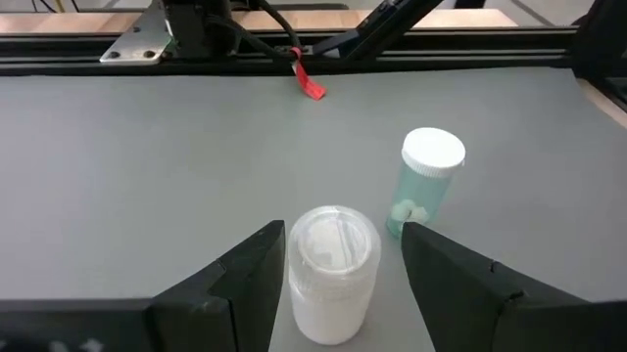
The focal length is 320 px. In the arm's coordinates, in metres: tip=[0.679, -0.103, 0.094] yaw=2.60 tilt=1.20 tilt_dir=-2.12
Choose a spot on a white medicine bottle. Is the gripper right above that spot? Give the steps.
White medicine bottle: pixel (333, 279)
Where the gripper would land: (345, 236)
Gap right in the picture ≈ -0.004 m
Gap up in the picture ≈ -0.014 m
Picture right, in the arm's axes = (cos(yaw), sin(yaw)) = (cos(2.60), sin(2.60)) = (-0.857, 0.516)
Picture up, in the arm's axes = (-sin(yaw), cos(yaw)) = (-0.516, -0.857)
Move = gap right × picture right + gap up × picture up = -0.004 × (-0.857, 0.516) + (-0.014) × (-0.516, -0.857) = (0.011, 0.010) m
Target = tip + move = (0.679, -0.103) + (0.011, 0.010) = (0.690, -0.093) m
Length of the move = √(0.011² + 0.010²) = 0.015 m
Lined up (within 0.02 m)? 0.015 < 0.02, so yes
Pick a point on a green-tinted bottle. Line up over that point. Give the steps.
Green-tinted bottle: pixel (425, 184)
Where the gripper would land: (345, 236)
Gap right in the picture ≈ 0.037 m
Gap up in the picture ≈ 0.033 m
Picture right, in the arm's axes = (cos(yaw), sin(yaw)) = (cos(2.60), sin(2.60)) = (-0.857, 0.516)
Picture up, in the arm's axes = (-sin(yaw), cos(yaw)) = (-0.516, -0.857)
Move = gap right × picture right + gap up × picture up = 0.037 × (-0.857, 0.516) + 0.033 × (-0.516, -0.857) = (-0.049, -0.009) m
Target = tip + move = (0.679, -0.103) + (-0.049, -0.009) = (0.630, -0.112) m
Length of the move = √((-0.049)² + (-0.009)²) = 0.050 m
Lined up already (within 0.02 m)? 0.050 ≥ 0.02, so no
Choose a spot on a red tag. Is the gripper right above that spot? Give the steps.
Red tag: pixel (313, 88)
Where the gripper would land: (345, 236)
Gap right in the picture ≈ -0.014 m
Gap up in the picture ≈ 0.176 m
Picture right, in the arm's axes = (cos(yaw), sin(yaw)) = (cos(2.60), sin(2.60)) = (-0.857, 0.516)
Picture up, in the arm's axes = (-sin(yaw), cos(yaw)) = (-0.516, -0.857)
Move = gap right × picture right + gap up × picture up = -0.014 × (-0.857, 0.516) + 0.176 × (-0.516, -0.857) = (-0.079, -0.158) m
Target = tip + move = (0.679, -0.103) + (-0.079, -0.158) = (0.600, -0.261) m
Length of the move = √((-0.079)² + (-0.158)²) = 0.177 m
Lined up (within 0.02 m)? 0.177 ≥ 0.02, so no
